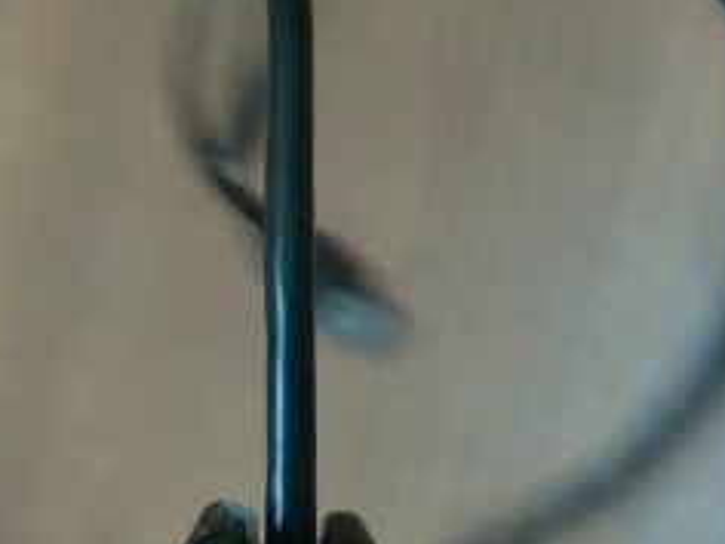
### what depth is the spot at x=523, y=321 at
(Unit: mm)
215

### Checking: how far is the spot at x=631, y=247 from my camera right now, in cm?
20.0

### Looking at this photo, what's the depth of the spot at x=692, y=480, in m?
0.189

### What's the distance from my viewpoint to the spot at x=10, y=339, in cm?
34.7

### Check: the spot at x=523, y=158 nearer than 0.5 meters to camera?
yep

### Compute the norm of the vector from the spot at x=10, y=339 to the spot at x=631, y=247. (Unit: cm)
23.2

